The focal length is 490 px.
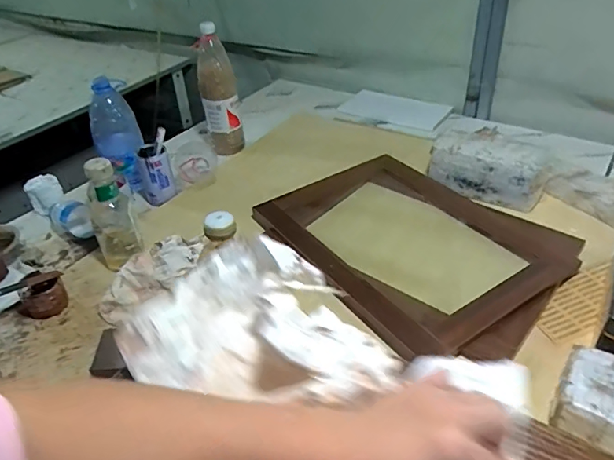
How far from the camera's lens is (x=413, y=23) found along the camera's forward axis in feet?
4.54

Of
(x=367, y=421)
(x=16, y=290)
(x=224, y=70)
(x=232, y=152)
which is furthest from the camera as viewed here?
(x=232, y=152)

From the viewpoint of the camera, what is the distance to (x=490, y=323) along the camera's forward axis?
0.71m

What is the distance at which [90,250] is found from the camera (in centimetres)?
93.7

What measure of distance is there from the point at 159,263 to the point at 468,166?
61.2 centimetres

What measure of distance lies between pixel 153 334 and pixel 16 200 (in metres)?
1.54

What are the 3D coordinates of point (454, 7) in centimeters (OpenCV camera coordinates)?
(40.1, -60.8, 133.4)

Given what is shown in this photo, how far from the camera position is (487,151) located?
37.35 inches

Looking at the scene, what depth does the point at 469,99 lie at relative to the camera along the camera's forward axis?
1.31 metres

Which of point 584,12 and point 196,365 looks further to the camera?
point 584,12

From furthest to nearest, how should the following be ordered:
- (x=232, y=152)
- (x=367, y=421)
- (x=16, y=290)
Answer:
(x=232, y=152) > (x=16, y=290) > (x=367, y=421)

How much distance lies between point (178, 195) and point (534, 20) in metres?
0.93

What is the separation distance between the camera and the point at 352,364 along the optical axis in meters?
0.40

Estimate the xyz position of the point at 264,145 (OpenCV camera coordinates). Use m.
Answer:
(-0.105, -0.209, 1.207)

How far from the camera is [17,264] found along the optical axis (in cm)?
91.1

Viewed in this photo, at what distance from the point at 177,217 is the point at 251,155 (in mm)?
239

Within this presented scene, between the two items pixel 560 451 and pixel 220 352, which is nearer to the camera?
pixel 560 451

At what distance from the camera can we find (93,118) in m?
1.02

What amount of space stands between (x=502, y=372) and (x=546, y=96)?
1.08 m

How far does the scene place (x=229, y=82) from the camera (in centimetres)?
110.0

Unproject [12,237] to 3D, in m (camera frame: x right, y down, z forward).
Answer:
(-0.587, 0.015, 0.976)

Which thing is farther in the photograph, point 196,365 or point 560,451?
point 196,365

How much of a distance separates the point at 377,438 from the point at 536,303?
518 millimetres
